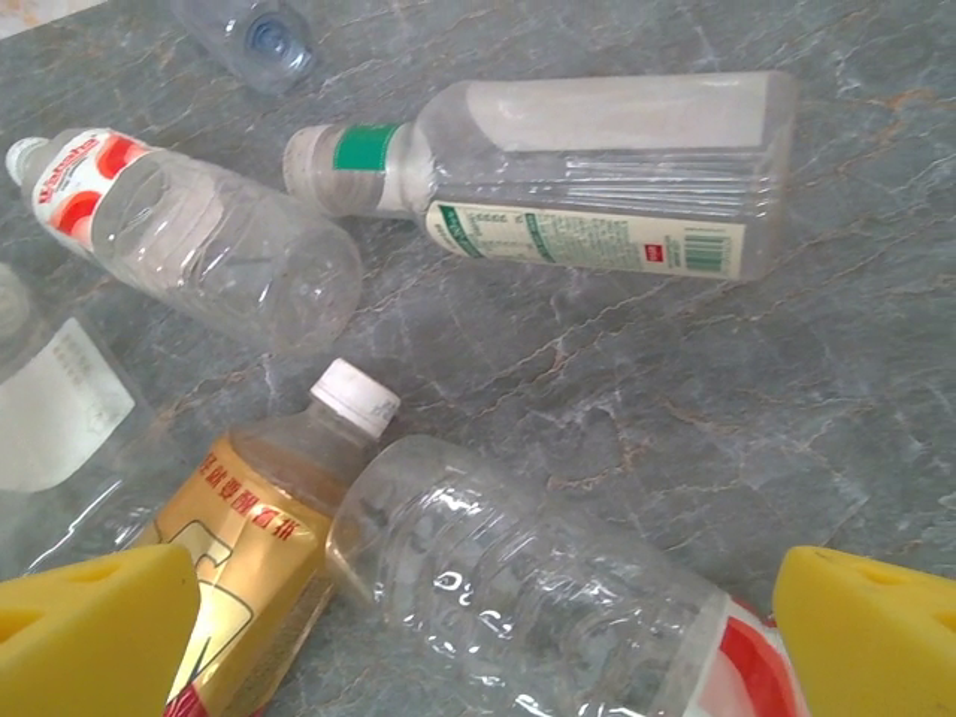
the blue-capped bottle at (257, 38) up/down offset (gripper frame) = Up: 0.089 m
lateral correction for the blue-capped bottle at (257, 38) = Left: 0.122 m
